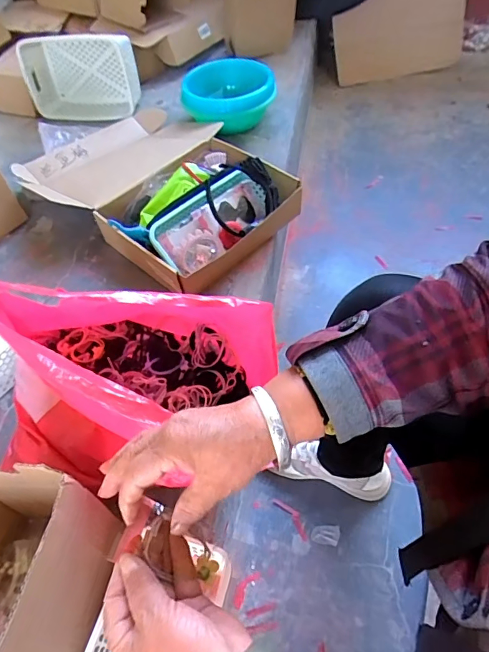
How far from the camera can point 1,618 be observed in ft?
1.60

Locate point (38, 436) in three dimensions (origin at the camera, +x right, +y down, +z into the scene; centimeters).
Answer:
(-27.6, 14.8, 59.4)

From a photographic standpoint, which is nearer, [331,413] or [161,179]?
[331,413]

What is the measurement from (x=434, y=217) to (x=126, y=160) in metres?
0.79

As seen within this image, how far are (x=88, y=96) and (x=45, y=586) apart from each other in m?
1.37

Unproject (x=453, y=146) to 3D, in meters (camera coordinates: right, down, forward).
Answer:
(0.640, -0.548, 1.386)

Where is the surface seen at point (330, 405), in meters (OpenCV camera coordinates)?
(0.061, 0.057, 0.321)

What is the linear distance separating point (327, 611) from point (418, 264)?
781 millimetres

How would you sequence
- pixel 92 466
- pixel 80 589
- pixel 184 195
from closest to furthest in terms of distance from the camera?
1. pixel 80 589
2. pixel 92 466
3. pixel 184 195

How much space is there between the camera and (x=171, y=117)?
1284 millimetres

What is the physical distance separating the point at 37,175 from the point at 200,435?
1046 mm

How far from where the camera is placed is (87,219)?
3.288ft

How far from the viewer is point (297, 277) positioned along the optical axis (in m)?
1.12

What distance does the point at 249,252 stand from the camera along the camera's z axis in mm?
875

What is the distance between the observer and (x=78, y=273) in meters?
0.90

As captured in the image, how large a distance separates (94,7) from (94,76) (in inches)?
14.74

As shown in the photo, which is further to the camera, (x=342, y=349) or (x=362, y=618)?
(x=362, y=618)

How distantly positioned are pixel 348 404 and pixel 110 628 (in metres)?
0.22

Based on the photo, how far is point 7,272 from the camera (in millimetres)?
932

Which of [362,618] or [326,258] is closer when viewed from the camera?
[362,618]

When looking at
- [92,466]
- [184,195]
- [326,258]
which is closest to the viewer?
[92,466]

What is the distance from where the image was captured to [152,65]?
1.44 meters

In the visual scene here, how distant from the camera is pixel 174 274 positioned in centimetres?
77.9
